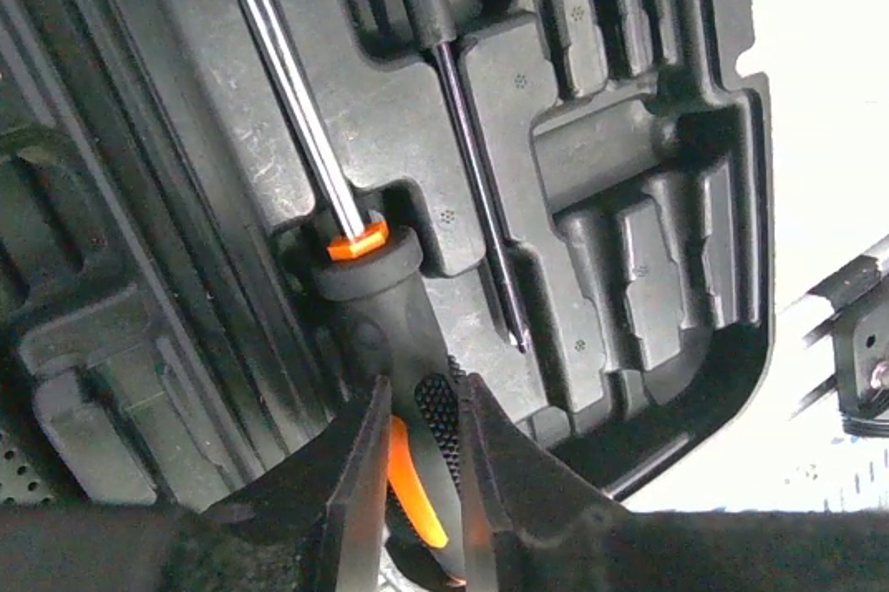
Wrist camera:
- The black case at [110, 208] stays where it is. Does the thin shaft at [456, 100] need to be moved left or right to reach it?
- Left
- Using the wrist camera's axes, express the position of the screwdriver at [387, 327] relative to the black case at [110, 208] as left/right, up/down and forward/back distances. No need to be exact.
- 5 cm to the right, 2 cm down, 2 cm forward
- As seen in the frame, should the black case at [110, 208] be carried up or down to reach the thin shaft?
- Up
